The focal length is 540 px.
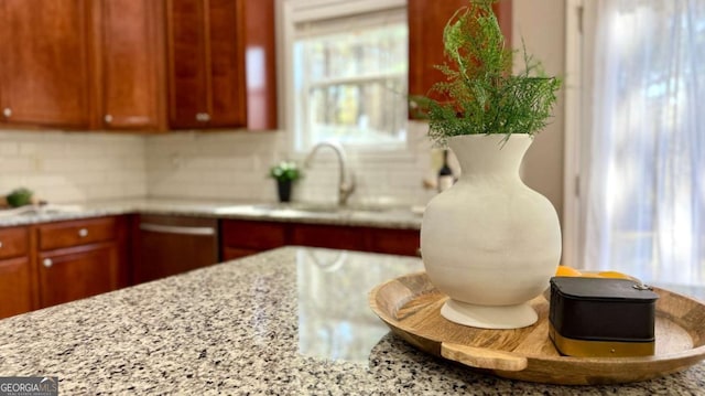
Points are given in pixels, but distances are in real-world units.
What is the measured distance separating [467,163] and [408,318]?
28 centimetres

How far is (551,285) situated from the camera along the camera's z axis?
747 mm

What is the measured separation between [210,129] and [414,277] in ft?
9.04

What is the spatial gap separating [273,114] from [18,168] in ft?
5.42

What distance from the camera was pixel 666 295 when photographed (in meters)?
0.95

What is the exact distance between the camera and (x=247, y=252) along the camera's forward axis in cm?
303

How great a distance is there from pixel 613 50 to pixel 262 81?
205 cm

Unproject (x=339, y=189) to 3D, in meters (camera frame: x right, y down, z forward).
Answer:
(-0.08, -0.06, 3.38)

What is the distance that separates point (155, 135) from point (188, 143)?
34 centimetres

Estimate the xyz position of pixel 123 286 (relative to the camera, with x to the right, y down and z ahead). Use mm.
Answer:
(-1475, 569, 3453)

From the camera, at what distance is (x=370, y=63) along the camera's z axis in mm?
3422

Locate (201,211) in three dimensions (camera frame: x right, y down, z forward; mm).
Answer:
(-896, 78, 3168)

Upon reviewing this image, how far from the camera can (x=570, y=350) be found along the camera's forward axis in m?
0.69

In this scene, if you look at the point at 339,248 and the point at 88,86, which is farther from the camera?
the point at 88,86

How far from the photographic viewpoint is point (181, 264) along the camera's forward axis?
3268mm

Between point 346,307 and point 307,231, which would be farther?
point 307,231

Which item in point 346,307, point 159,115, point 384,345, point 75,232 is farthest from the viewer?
point 159,115

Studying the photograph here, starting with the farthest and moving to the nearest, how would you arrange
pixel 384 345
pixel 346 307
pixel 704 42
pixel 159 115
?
pixel 159 115 → pixel 704 42 → pixel 346 307 → pixel 384 345

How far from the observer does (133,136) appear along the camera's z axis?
4145 millimetres

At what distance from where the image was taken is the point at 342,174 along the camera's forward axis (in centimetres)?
338

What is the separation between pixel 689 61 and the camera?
2.48 metres

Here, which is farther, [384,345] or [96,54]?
[96,54]

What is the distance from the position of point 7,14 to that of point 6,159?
90cm
